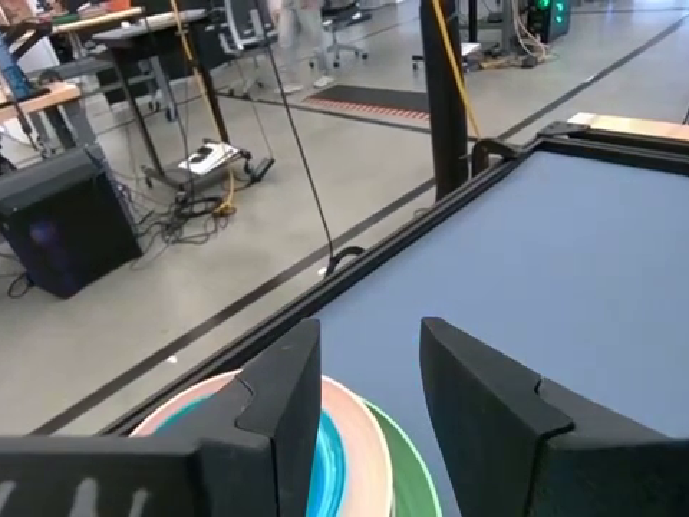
(1) Figure out the depth difference between the surface at (135, 94) and the closer surface at (141, 362)
Solution: The surface at (135, 94) sits 3.2 feet further back.
(2) The surface at (154, 43) is how far from the camera?
Solution: 7.7 feet.
(3) Of the two, the surface at (300, 219) and the surface at (2, 395), which is closest to the camera?
Solution: Should be the surface at (2, 395).
